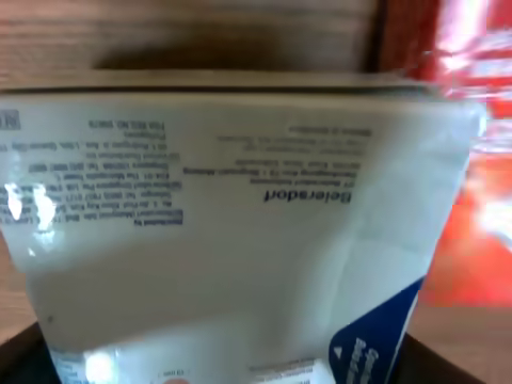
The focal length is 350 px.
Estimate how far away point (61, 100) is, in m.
0.047
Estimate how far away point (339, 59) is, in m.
0.094
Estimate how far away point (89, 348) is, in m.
0.064
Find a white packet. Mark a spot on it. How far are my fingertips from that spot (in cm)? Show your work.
Where the fingertips would meet: pixel (209, 317), depth ≈ 9.5 cm
White packet: pixel (221, 203), depth ≈ 5.4 cm
Forward = object depth - fingertip depth = 5.4 - 9.5 = -4.1 cm
Right of the fingertips ≈ 0.2 cm
Down from the fingertips ≈ -3.3 cm
Distance = √(forward² + right² + down²) = √((-4.1)² + 0.2² + (-3.3)²) = 5.3 cm
